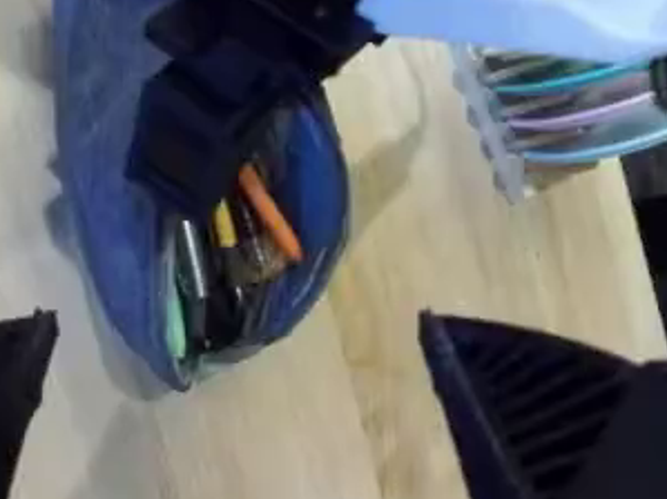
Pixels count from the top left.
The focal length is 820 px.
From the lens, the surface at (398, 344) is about 54 centimeters away.
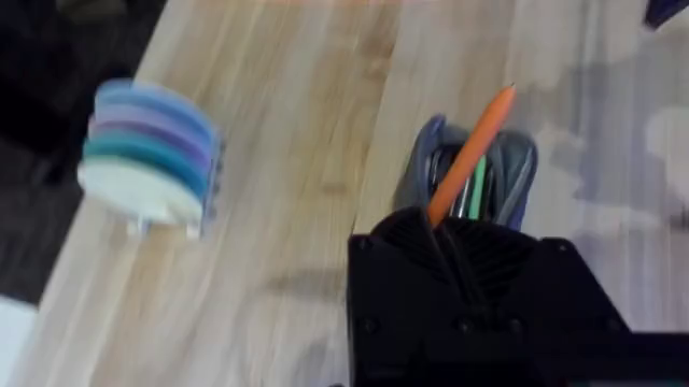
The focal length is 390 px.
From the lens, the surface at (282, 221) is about 44 centimeters away.
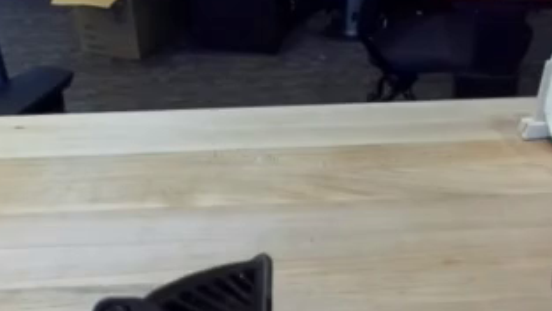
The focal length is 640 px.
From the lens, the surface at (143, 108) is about 252 centimeters away.
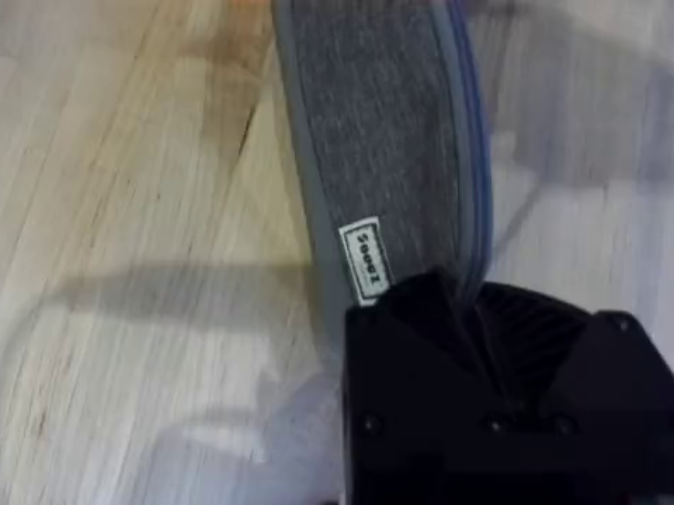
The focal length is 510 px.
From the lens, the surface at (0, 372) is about 24 centimeters away.
